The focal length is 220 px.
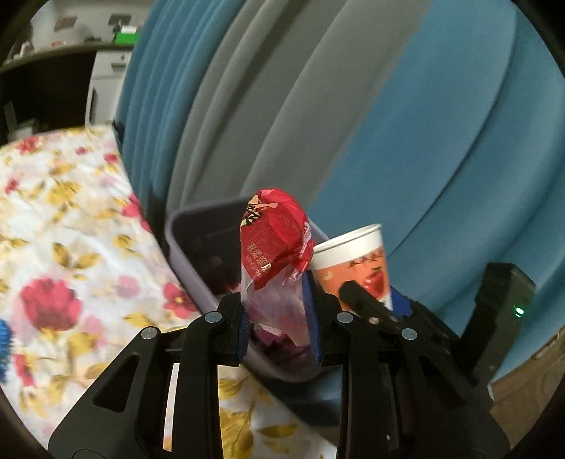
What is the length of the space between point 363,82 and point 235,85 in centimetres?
19.6

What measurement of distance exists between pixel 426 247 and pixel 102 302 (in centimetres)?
38.5

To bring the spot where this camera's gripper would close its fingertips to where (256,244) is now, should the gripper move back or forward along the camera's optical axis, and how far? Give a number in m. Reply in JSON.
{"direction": "back", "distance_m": 0.032}

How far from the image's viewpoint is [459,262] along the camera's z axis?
20.6 centimetres

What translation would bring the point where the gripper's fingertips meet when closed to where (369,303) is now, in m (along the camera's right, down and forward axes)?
(0.064, 0.020, 0.005)

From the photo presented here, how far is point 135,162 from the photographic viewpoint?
2.182ft

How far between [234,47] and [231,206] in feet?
0.891

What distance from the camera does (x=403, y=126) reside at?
0.237 m

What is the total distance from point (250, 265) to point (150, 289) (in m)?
0.160

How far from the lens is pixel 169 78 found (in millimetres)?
412

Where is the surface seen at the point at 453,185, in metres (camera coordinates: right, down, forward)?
(0.227, -0.052, 0.210)

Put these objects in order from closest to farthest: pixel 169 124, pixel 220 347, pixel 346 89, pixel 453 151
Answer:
pixel 220 347
pixel 453 151
pixel 346 89
pixel 169 124

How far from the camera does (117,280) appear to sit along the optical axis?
170 millimetres

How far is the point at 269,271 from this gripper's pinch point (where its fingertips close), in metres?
0.043

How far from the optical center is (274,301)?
104 millimetres

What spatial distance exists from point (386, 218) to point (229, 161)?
282 mm

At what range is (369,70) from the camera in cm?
22.7

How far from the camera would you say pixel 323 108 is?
0.271 metres

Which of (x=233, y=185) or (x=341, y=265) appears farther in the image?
(x=233, y=185)

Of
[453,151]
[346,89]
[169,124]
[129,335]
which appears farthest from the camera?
[169,124]

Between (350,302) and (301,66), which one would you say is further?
(301,66)

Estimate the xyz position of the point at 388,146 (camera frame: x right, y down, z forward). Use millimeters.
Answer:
(154, -111, 262)

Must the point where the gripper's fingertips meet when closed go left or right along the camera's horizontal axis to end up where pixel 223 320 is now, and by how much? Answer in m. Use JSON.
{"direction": "left", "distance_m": 0.021}

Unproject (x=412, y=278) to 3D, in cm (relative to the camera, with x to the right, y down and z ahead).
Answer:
(18.8, 7.4, 25.5)

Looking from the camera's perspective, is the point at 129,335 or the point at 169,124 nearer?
the point at 129,335

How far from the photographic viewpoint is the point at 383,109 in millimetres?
256

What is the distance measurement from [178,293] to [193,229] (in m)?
0.091
